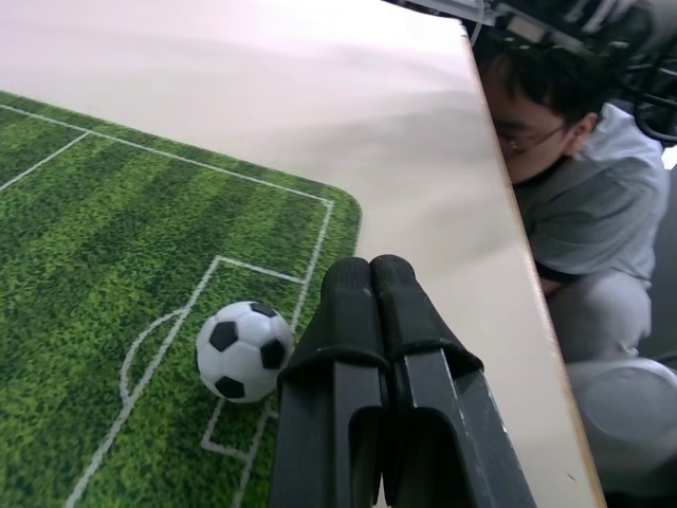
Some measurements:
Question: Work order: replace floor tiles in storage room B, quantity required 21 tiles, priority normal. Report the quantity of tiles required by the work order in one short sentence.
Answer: The work order requires 21 tiles.

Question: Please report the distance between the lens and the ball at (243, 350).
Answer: 9.6 centimeters

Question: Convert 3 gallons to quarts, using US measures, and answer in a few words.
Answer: 12 quarts

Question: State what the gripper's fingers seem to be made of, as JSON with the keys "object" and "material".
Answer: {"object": "gripper fingers", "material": "black plastic or rubber"}

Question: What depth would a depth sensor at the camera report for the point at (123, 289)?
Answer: 12.1 centimeters

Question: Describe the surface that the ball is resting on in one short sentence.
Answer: The ball is on a green mat printed like a soccer field, laid on a pale tabletop.

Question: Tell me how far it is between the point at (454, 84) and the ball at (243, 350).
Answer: 35.1 centimeters

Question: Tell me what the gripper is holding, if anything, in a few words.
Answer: Nothing; its fingers are closed and empty.

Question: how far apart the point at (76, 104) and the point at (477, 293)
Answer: 20.0 centimeters

